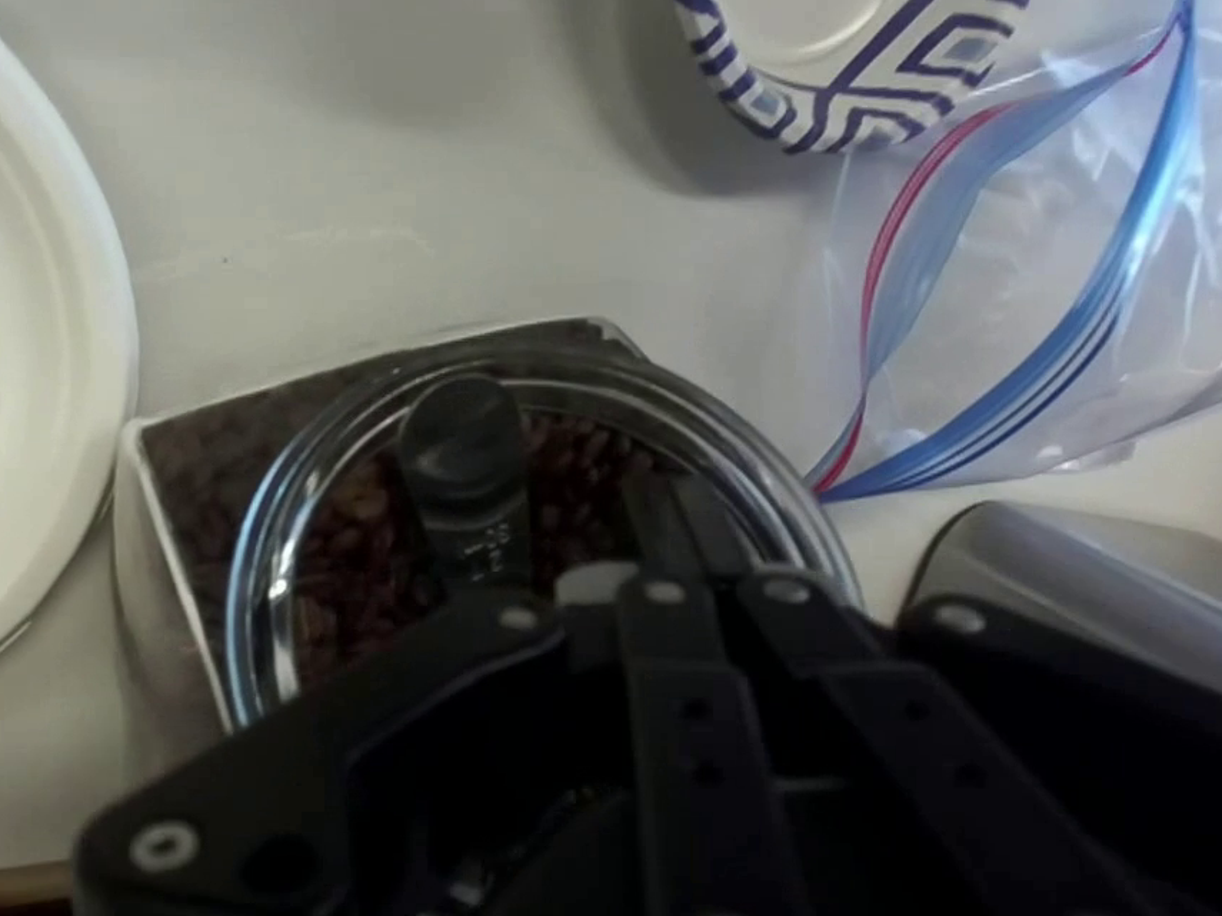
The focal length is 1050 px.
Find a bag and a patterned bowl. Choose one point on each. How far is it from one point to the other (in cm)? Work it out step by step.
Bag: at (1086, 246), depth ≈ 33.9 cm
Patterned bowl: at (852, 22), depth ≈ 36.8 cm
Gap in the image plane ≈ 10.6 cm
Depth gap = 36.8 - 33.9 = 2.9 cm
Total distance = √(gap in the image plane² + depth gap²) = √(10.6² + 2.9²) = 11.0 cm
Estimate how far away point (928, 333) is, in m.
0.349
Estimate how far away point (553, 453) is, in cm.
22.8
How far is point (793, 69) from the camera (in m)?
0.362
